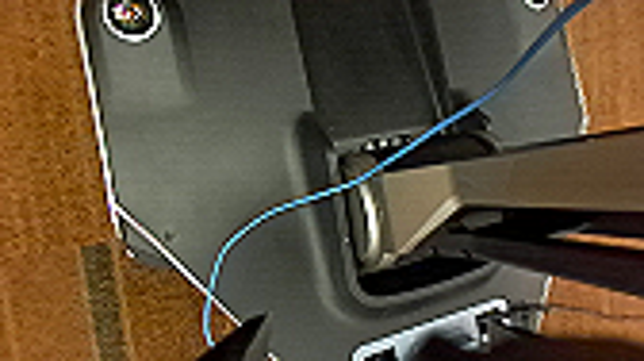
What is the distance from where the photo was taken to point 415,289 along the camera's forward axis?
394mm

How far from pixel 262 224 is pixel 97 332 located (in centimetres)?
46.9

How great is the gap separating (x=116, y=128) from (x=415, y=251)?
0.319 meters

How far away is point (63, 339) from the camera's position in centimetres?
60.7

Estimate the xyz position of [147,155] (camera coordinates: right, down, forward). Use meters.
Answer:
(-0.182, -0.026, 0.364)

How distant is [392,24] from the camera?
0.487 meters

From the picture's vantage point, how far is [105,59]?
35.5cm

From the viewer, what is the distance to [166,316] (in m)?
0.646

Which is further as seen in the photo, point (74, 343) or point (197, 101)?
point (74, 343)

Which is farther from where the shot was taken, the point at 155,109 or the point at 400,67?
the point at 400,67

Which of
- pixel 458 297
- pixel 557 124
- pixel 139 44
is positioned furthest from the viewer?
pixel 557 124

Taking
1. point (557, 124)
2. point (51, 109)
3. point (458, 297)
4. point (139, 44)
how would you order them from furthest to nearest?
point (51, 109), point (557, 124), point (458, 297), point (139, 44)

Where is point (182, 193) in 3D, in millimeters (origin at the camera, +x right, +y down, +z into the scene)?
(-148, 14, 369)

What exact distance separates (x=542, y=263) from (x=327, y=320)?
25.2cm

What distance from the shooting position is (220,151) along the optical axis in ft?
1.247

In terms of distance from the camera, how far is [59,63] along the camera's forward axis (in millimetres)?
583

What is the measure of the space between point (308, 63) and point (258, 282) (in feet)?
0.901

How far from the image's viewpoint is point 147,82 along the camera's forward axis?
36.6 cm

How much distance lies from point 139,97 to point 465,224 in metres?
0.339

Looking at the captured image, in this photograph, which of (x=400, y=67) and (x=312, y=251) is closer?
(x=312, y=251)

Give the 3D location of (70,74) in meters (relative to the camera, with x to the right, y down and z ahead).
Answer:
(-0.425, -0.179, 0.589)

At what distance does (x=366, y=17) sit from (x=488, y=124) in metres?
0.221

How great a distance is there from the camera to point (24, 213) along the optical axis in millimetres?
581
